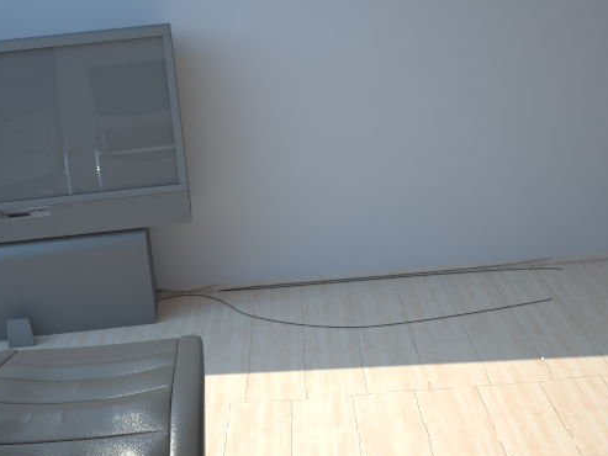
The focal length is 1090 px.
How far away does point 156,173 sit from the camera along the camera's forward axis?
17.7 feet

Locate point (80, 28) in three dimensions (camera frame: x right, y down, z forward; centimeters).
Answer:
(-114, -101, 563)

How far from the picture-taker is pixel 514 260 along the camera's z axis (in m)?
5.97

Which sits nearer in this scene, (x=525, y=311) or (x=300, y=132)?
(x=525, y=311)

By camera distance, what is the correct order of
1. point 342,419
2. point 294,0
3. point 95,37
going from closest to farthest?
1. point 342,419
2. point 95,37
3. point 294,0

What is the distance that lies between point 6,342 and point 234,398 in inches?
60.5

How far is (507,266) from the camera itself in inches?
235

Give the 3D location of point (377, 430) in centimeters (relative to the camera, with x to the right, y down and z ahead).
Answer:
(28, 76, 408)

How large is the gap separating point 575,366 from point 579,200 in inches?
61.5

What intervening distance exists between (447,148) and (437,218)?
0.38 meters

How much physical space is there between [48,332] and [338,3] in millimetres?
2211

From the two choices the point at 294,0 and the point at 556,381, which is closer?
the point at 556,381

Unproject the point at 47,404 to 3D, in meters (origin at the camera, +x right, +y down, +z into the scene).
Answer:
(-0.67, 0.46, 2.79)

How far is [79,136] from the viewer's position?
532cm

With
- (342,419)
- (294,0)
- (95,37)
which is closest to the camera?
(342,419)

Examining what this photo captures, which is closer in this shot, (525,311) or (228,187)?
(525,311)

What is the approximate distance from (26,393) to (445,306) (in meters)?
2.95

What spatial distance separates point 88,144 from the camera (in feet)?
17.5

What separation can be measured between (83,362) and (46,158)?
2.44m

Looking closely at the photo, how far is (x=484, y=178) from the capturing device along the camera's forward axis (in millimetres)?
5857

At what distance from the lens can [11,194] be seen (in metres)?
5.35

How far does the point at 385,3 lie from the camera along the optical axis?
563 centimetres

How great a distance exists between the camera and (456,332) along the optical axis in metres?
5.05
